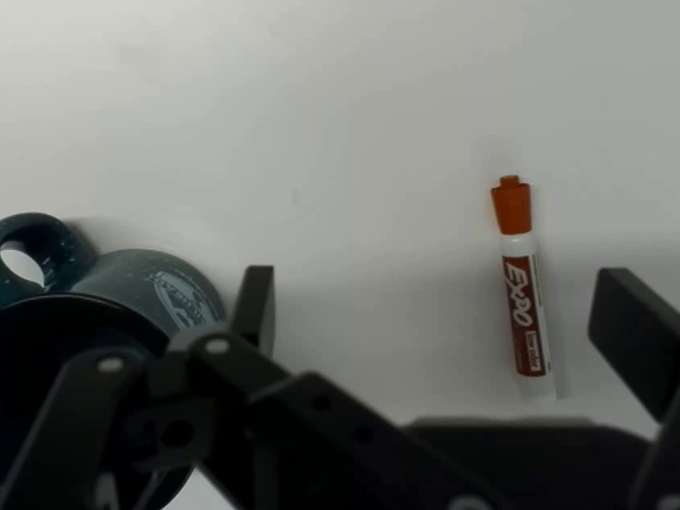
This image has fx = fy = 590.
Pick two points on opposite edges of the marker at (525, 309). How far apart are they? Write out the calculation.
Real size ≈ 12.7 cm
Opposite edges: (508, 175), (537, 399)
Apparent size = sqrt((537 - 508)^2 + (399 - 175)^2) = 226 px
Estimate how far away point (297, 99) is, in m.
0.300
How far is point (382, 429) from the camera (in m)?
0.086
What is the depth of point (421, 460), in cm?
7.7
